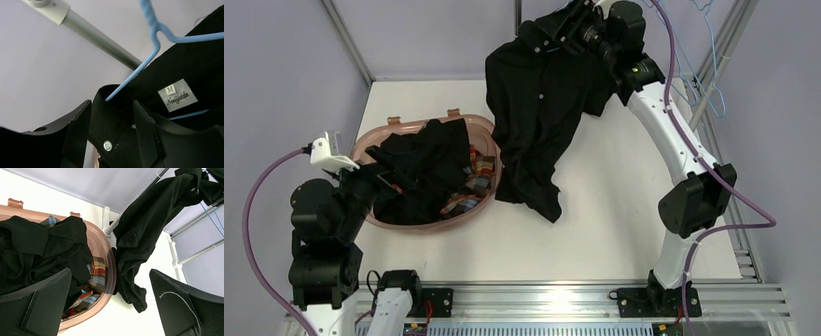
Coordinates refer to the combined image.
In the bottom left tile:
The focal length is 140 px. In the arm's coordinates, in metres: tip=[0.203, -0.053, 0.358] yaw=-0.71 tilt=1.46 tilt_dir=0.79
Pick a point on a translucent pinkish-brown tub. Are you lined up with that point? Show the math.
Translucent pinkish-brown tub: pixel (109, 262)
Spot straight below the gripper: (51, 315)
Error right in the picture ≈ 0.139 m
Error up in the picture ≈ 0.174 m
Picture right, in the arm's axes = (cos(yaw), sin(yaw)) = (cos(-0.71), sin(-0.71)) = (0.758, -0.652)
Picture up, in the arm's axes = (-sin(yaw), cos(yaw)) = (0.652, 0.758)
Move = error right × picture right + error up × picture up = 0.139 × (0.758, -0.652) + 0.174 × (0.652, 0.758) = (0.219, 0.041) m
Target = tip + move = (0.203, -0.053) + (0.219, 0.041) = (0.422, -0.012) m
Length of the move = √(0.219² + 0.041²) = 0.223 m
Lined up (within 0.02 m)? 0.223 ≥ 0.02, so no
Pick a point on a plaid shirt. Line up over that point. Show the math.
Plaid shirt: pixel (96, 273)
Spot straight below the gripper: (51, 315)
Error right in the picture ≈ 0.094 m
Error up in the picture ≈ 0.122 m
Picture right, in the arm's axes = (cos(yaw), sin(yaw)) = (cos(-0.71), sin(-0.71)) = (0.758, -0.652)
Picture up, in the arm's axes = (-sin(yaw), cos(yaw)) = (0.652, 0.758)
Move = error right × picture right + error up × picture up = 0.094 × (0.758, -0.652) + 0.122 × (0.652, 0.758) = (0.151, 0.031) m
Target = tip + move = (0.203, -0.053) + (0.151, 0.031) = (0.354, -0.022) m
Length of the move = √(0.151² + 0.031²) = 0.154 m
Lined up already (within 0.02 m)? 0.154 ≥ 0.02, so no
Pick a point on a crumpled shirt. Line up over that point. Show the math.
Crumpled shirt: pixel (45, 248)
Spot straight below the gripper: (51, 315)
Error right in the picture ≈ -0.070 m
Error up in the picture ≈ 0.110 m
Picture right, in the arm's axes = (cos(yaw), sin(yaw)) = (cos(-0.71), sin(-0.71)) = (0.758, -0.652)
Picture up, in the arm's axes = (-sin(yaw), cos(yaw)) = (0.652, 0.758)
Move = error right × picture right + error up × picture up = -0.070 × (0.758, -0.652) + 0.110 × (0.652, 0.758) = (0.019, 0.129) m
Target = tip + move = (0.203, -0.053) + (0.019, 0.129) = (0.222, 0.076) m
Length of the move = √(0.019² + 0.129²) = 0.130 m
Lined up already (within 0.02 m)? 0.130 ≥ 0.02, so no
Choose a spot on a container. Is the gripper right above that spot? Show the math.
Container: pixel (31, 212)
Spot straight below the gripper: (51, 315)
Error right in the picture ≈ -0.140 m
Error up in the picture ≈ 0.264 m
Picture right, in the arm's axes = (cos(yaw), sin(yaw)) = (cos(-0.71), sin(-0.71)) = (0.758, -0.652)
Picture up, in the arm's axes = (-sin(yaw), cos(yaw)) = (0.652, 0.758)
Move = error right × picture right + error up × picture up = -0.140 × (0.758, -0.652) + 0.264 × (0.652, 0.758) = (0.066, 0.291) m
Target = tip + move = (0.203, -0.053) + (0.066, 0.291) = (0.269, 0.238) m
Length of the move = √(0.066² + 0.291²) = 0.298 m
Lined up (within 0.02 m)? 0.298 ≥ 0.02, so no
